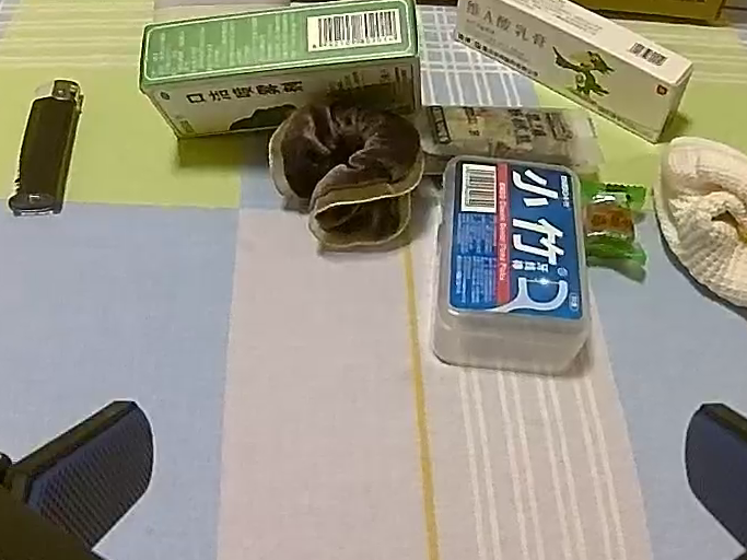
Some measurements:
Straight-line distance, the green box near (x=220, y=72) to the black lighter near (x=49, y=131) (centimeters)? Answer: 10.0 cm
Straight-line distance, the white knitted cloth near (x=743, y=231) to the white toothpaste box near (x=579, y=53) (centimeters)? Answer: 12.7 cm
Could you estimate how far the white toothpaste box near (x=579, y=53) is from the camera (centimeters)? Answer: 39.0 cm
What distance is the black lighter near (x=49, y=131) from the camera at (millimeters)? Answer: 347 mm
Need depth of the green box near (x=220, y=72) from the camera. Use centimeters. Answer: 31.1 cm
